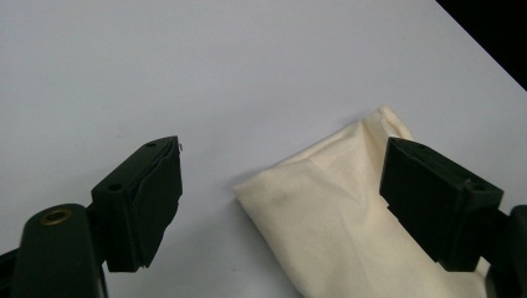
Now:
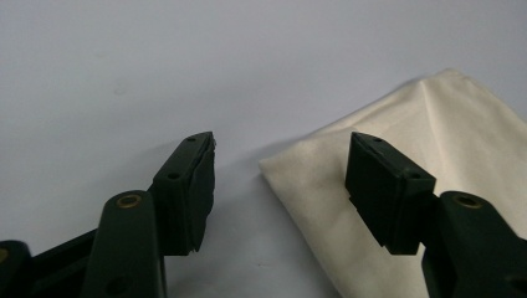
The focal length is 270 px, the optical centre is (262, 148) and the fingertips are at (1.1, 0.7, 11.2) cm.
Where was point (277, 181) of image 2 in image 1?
[247, 203]
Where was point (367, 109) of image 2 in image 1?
[320, 144]
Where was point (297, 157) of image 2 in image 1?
[262, 182]
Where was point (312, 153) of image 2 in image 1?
[275, 179]
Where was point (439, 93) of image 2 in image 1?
[372, 131]
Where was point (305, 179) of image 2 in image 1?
[268, 199]
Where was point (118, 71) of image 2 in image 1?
[119, 118]
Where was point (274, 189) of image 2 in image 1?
[245, 209]
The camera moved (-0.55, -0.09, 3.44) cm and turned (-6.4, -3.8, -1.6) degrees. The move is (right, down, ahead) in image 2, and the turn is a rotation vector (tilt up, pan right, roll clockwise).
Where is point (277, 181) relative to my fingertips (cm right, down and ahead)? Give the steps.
Match in image 1: (247, 203)
Lens distortion: small
Without the rotation = (247, 203) rotated by (6.4, 3.8, 1.6) degrees = (264, 172)
Disparity in x = 264 - 277 = -13 px
Pixels from centre = 264 - 262 = 2 px
Depth = (focal length * move right - pixels from centre * move ahead) / disparity = (270 * (-0.55) - 2 * 3.44) / (-13) = (-148.5 - 6.88) / (-13) = -155.38 / (-13) = 12.0 cm
Right of the camera = (x - centre x) * depth / focal length = (277 - 262) * 12.0 / 270 = 0.7 cm
Down from the camera = (y - centre y) * depth / focal length = (181 - 148) * 12.0 / 270 = 1.5 cm
Offset = (right, down, depth) - fingertips = (0.7, 1.5, 12.0) - (1.1, 0.7, 11.2) = (-0.4, 0.8, 0.8) cm
Is that point where the fingertips would close? yes
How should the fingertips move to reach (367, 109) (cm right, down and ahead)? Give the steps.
Match in image 1: (320, 144)
Lens distortion: small
Without the rotation = (320, 144) rotated by (6.4, 3.8, 1.6) degrees = (340, 115)
Disparity in x = 340 - 367 = -27 px
Pixels from centre = 340 - 262 = 78 px
Depth = (focal length * move right - pixels from centre * move ahead) / disparity = (270 * (-0.55) - 78 * 3.44) / (-27) = (-148.5 - 268.32) / (-27) = -416.82 / (-27) = 15.4 cm
Right of the camera = (x - centre x) * depth / focal length = (367 - 262) * 15.4 / 270 = 6.0 cm
Down from the camera = (y - centre y) * depth / focal length = (109 - 148) * 15.4 / 270 = -2.2 cm
Offset = (right, down, depth) - fingertips = (6.0, -2.2, 15.4) - (1.1, 0.7, 11.2) = (4.9, -2.9, 4.2) cm
Is that point where the fingertips would close? no
